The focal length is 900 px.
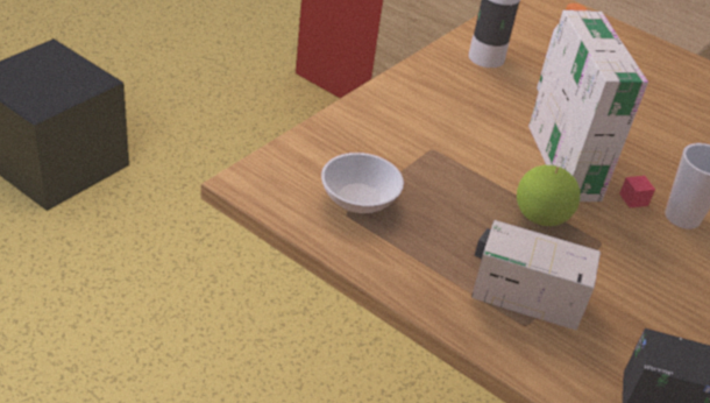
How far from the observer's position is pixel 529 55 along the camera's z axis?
1.527m

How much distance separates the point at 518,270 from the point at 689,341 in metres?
0.197

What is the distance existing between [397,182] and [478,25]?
1.302 ft

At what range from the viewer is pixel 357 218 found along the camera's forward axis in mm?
1165

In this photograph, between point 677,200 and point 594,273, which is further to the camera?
point 677,200

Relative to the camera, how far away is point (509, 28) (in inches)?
56.81

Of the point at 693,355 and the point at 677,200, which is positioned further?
the point at 677,200

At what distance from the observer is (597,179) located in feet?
4.003

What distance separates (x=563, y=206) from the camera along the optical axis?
1148 millimetres

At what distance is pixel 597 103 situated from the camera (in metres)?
1.134

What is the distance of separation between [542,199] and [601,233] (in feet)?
0.364

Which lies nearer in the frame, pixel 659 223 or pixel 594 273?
pixel 594 273

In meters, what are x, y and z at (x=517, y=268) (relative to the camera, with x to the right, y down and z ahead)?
(0.185, 0.076, 1.029)

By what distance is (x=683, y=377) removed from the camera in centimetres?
92.1

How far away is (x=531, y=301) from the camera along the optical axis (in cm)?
105.2

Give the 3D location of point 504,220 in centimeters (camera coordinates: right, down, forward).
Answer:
(19.8, 2.5, 119.4)

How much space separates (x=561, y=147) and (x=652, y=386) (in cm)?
40.9
